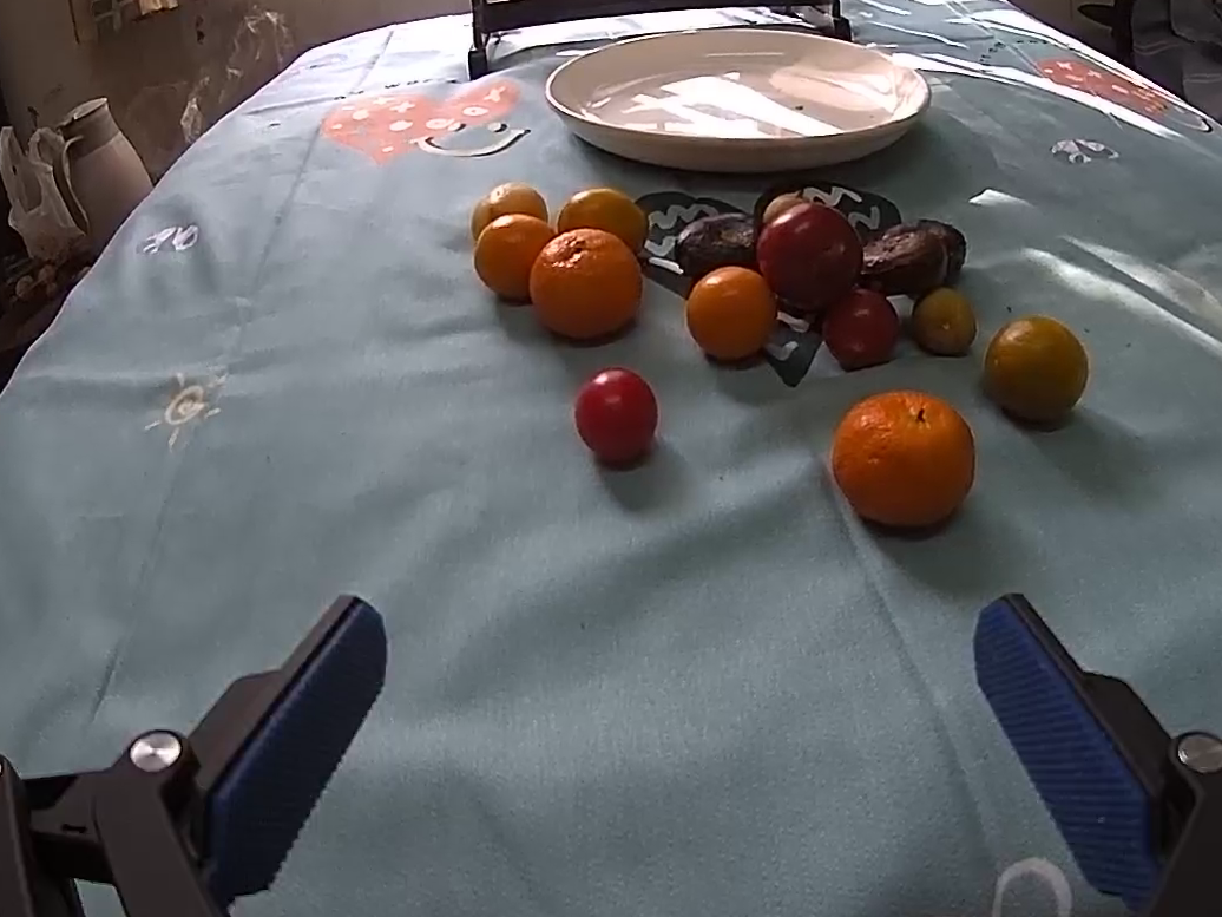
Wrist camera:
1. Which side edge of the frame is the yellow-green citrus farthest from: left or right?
left
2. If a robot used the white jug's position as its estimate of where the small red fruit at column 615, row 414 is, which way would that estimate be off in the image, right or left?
left
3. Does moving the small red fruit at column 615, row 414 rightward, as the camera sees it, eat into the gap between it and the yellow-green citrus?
yes
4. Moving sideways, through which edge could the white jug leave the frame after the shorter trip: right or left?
left
